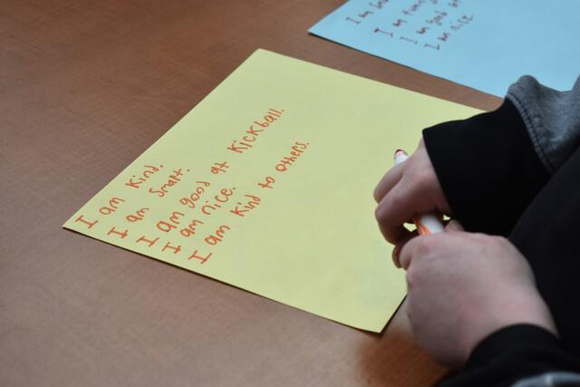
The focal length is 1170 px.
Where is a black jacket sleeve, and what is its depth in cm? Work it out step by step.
Location: (487, 169)
Endpoints: (470, 118), (508, 232)
Apparent size = sqrt((508 - 470)^2 + (232 - 118)^2) = 120 px
True size ≈ 8.1 cm
Depth = focal length * true size / apparent size = 1170 * 8.1 / 120 = 79.0 cm
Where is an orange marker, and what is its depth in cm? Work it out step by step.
Location: (422, 218)
Endpoints: (397, 149), (432, 233)
Apparent size = sqrt((432 - 397)^2 + (233 - 149)^2) = 91 px
True size ≈ 6.1 cm
Depth = focal length * true size / apparent size = 1170 * 6.1 / 91 = 78.4 cm
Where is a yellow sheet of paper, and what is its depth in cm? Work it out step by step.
Location: (293, 198)
Endpoints: (64, 224), (474, 111)
Apparent size = sqrt((474 - 64)^2 + (224 - 111)^2) = 425 px
True size ≈ 30.9 cm
Depth = focal length * true size / apparent size = 1170 * 30.9 / 425 = 85.1 cm
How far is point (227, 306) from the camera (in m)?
0.759
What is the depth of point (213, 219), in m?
0.821
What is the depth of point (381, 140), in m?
0.907
